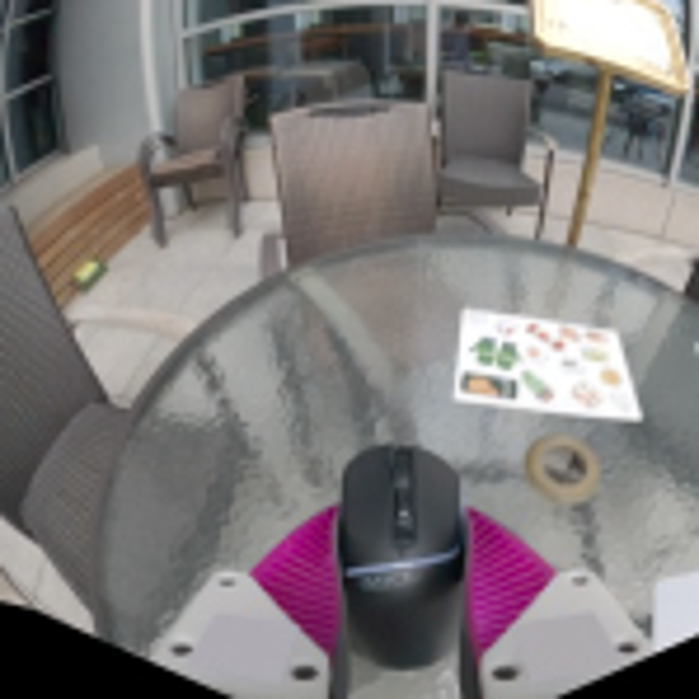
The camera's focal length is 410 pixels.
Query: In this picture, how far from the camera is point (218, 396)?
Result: Roughly 44.3 centimeters from the viewpoint.
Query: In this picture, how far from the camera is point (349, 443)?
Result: Roughly 38.4 centimeters from the viewpoint.
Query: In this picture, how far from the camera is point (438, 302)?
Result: Roughly 53.5 centimeters from the viewpoint.
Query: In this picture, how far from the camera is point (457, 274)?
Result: Roughly 58.2 centimeters from the viewpoint.
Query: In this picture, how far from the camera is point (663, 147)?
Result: Roughly 197.1 centimeters from the viewpoint.
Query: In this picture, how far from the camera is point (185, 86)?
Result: Roughly 240.0 centimeters from the viewpoint.
